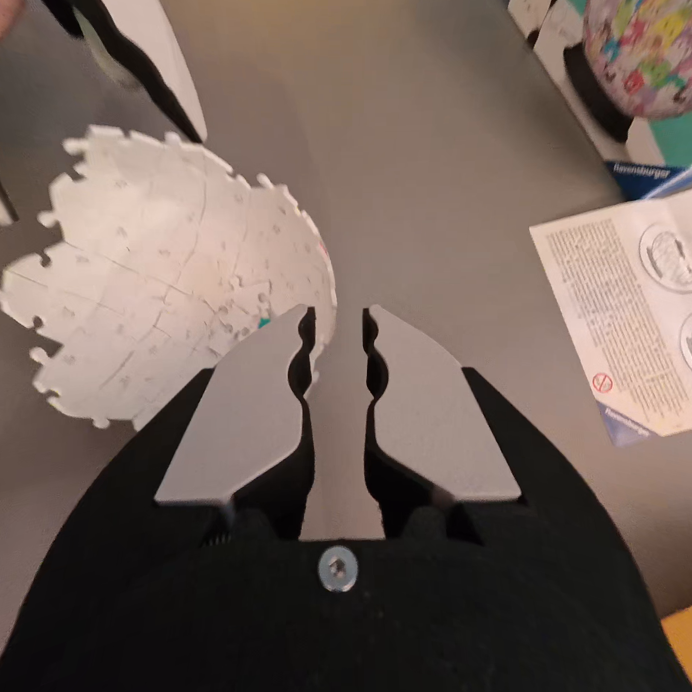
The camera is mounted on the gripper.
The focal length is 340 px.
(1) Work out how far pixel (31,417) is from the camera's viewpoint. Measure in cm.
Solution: 19.3
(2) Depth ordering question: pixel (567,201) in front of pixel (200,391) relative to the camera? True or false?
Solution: false
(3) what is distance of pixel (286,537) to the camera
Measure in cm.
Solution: 19.1
